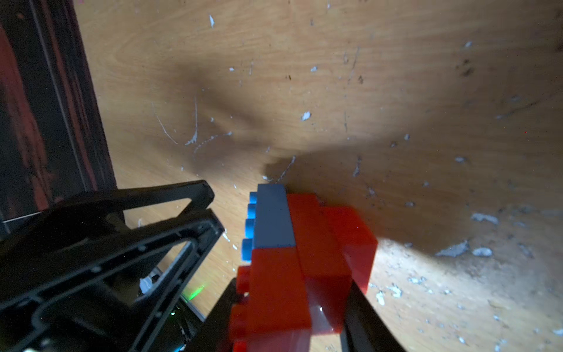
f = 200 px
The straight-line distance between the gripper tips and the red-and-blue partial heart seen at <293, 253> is 1 inch.
